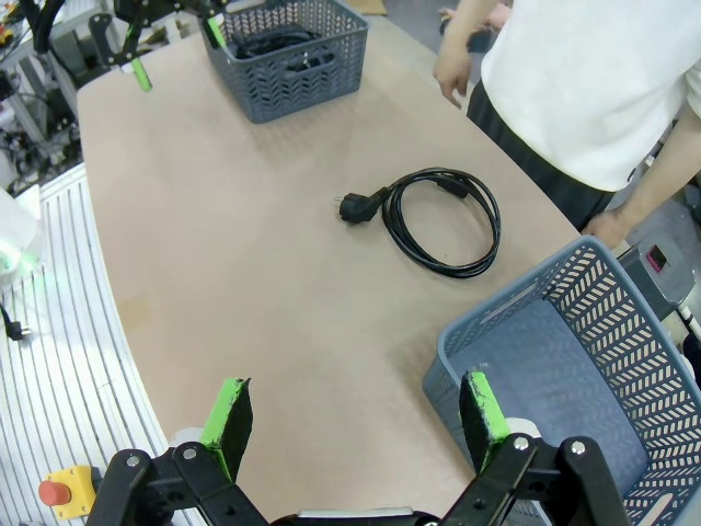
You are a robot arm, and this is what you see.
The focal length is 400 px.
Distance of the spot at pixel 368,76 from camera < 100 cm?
Yes.

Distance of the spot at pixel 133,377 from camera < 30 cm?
No.

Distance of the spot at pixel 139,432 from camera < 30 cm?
No.

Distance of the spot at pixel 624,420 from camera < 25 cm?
No.

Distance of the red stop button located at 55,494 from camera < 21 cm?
No.

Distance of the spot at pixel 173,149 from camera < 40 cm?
No.

